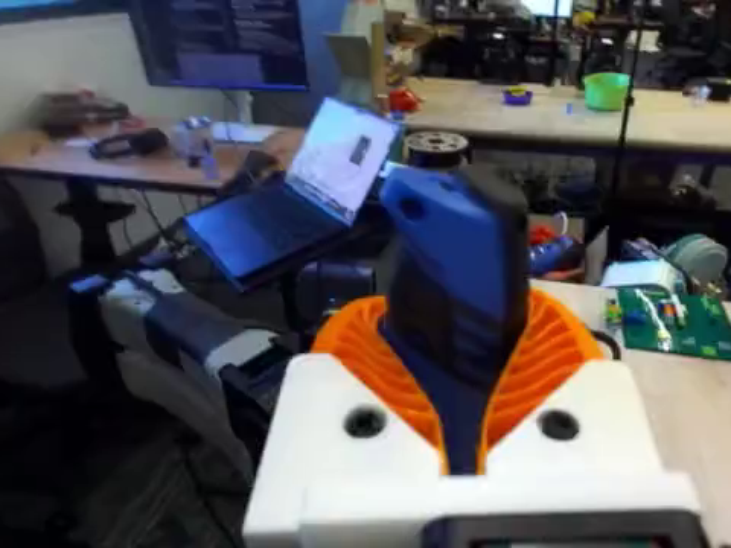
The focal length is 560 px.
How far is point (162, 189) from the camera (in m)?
1.618
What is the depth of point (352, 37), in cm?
223.4
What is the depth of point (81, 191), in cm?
185.3
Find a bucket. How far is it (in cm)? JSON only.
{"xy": [606, 84], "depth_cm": 235.2}
